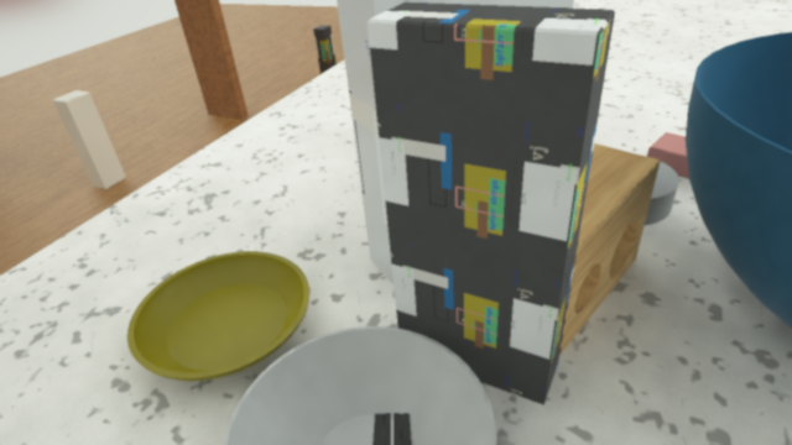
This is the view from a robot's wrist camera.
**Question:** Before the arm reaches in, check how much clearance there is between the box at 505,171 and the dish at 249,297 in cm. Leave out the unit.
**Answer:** 4.6

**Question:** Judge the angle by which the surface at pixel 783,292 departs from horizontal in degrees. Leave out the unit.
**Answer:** 61

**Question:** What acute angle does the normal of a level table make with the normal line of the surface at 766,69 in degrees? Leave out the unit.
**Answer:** 82

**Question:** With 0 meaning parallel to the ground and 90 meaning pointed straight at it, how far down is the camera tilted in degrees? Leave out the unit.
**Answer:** 35

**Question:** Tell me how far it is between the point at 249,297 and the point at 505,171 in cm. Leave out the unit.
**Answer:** 16.8

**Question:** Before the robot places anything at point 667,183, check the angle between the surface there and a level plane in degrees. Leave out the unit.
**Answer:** 0

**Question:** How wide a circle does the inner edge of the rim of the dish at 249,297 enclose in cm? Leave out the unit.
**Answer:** 8.0

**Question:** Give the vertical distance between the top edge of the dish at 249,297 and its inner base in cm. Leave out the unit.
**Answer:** 1.2

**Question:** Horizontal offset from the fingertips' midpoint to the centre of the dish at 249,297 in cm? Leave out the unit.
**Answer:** 12.0

